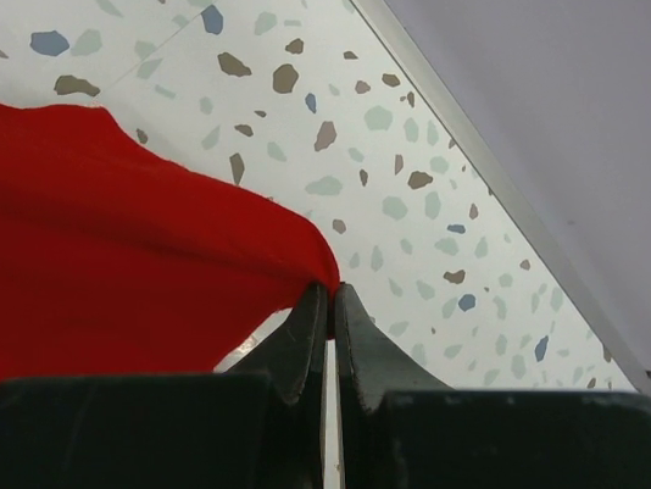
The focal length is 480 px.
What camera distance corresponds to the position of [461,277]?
13.44 inches

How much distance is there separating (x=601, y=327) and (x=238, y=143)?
0.354m

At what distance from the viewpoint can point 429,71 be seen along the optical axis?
327 millimetres

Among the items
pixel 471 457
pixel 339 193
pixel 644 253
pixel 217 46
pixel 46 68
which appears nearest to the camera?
pixel 471 457

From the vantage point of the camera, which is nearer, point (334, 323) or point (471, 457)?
point (471, 457)

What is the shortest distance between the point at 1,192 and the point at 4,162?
0.042ft

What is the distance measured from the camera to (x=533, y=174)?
1.186 ft

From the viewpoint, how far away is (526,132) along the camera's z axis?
13.21 inches

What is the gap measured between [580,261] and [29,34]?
1.348 feet

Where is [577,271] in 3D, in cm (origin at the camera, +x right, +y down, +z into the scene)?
(21.4, 2.3, 40.1)

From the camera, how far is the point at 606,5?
0.234 metres

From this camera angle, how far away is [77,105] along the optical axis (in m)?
0.229

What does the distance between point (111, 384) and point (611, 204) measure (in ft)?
1.230

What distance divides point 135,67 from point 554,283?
339 millimetres

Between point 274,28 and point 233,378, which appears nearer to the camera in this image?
point 233,378

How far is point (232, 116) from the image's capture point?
10.46 inches

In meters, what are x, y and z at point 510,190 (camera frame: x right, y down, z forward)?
(0.142, -0.041, 0.364)

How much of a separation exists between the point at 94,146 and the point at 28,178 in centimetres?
3.4

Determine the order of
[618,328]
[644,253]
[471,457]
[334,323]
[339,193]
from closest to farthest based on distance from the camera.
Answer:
1. [471,457]
2. [334,323]
3. [339,193]
4. [644,253]
5. [618,328]

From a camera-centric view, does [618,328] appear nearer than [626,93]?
No

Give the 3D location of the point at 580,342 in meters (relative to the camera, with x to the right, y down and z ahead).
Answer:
(0.217, 0.083, 0.401)

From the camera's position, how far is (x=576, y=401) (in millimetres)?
33

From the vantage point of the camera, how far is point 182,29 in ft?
0.829
